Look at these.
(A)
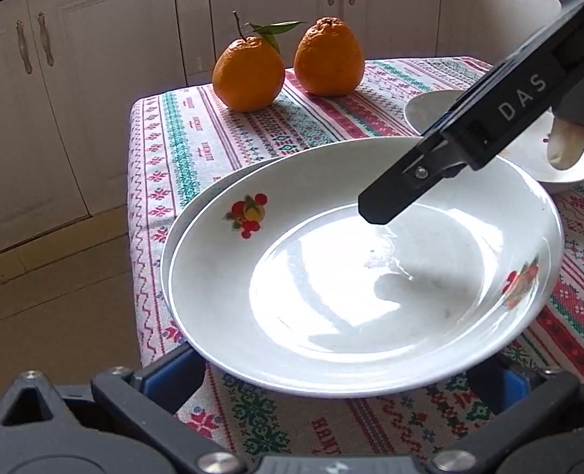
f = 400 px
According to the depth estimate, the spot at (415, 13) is 110.9 cm from the camera.
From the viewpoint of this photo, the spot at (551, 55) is 10.3 cm away.
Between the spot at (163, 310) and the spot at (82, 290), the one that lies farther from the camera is the spot at (82, 290).
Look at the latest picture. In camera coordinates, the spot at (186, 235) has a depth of 18.9 cm.
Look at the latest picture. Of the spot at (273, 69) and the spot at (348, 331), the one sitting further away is the spot at (273, 69).
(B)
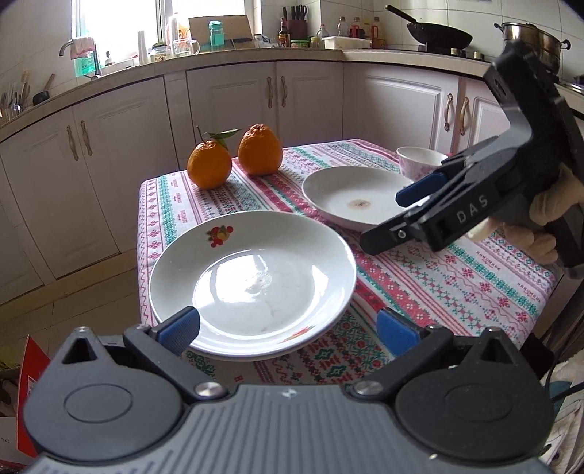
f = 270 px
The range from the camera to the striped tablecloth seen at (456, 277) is 25.9 cm.
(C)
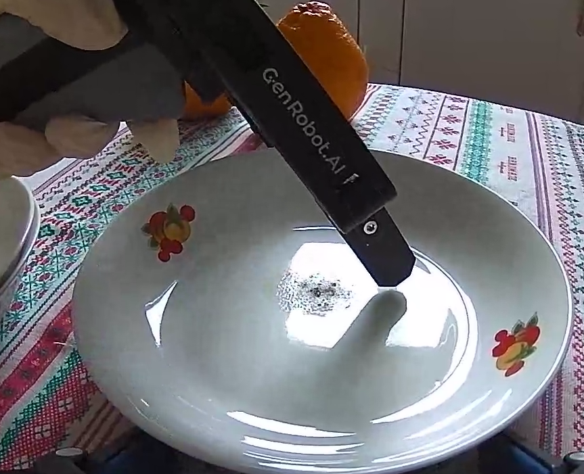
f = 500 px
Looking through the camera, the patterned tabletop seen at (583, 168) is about 32.0 cm away.
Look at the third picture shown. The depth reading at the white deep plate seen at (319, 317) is 18.0 cm.
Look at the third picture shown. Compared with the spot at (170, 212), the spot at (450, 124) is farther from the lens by 16.2 cm.
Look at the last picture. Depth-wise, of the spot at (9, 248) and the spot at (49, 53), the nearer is the spot at (49, 53).
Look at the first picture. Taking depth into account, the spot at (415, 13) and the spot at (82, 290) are 131.2 cm apart.
